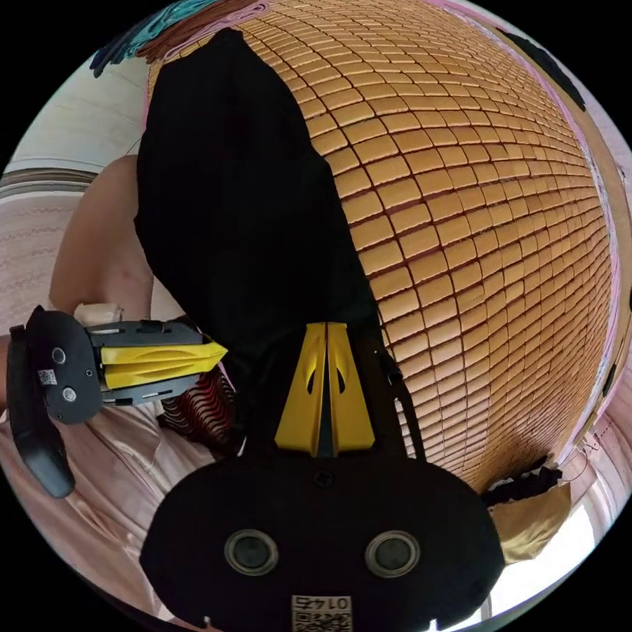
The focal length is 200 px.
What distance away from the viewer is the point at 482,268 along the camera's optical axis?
0.150 metres

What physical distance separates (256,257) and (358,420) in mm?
145

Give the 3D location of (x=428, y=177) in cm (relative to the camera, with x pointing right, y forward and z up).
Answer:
(9.9, 13.5, 12.6)

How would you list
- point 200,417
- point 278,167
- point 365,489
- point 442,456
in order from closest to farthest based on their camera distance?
point 365,489
point 278,167
point 442,456
point 200,417

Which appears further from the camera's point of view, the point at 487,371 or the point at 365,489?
the point at 487,371

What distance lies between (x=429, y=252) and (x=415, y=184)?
63mm

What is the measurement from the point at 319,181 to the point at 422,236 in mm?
99

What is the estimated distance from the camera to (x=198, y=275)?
0.543 feet

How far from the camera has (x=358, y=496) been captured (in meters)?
0.037

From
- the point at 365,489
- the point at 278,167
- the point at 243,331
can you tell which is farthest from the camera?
the point at 243,331

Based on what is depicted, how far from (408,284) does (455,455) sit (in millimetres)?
309

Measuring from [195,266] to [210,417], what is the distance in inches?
10.84

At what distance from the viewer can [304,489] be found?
0.129ft

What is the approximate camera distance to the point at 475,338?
169 mm

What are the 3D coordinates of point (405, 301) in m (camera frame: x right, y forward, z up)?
(0.080, 0.165, 0.013)

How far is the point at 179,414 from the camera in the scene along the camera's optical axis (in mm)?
264

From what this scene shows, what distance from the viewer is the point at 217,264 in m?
0.162

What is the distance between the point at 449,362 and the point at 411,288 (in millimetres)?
96

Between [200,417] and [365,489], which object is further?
[200,417]

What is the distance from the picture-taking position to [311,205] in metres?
0.146

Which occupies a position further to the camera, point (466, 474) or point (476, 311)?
point (466, 474)

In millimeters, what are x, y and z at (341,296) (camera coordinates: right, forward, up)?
(21, 164, 17)

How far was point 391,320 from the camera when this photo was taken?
0.560 ft
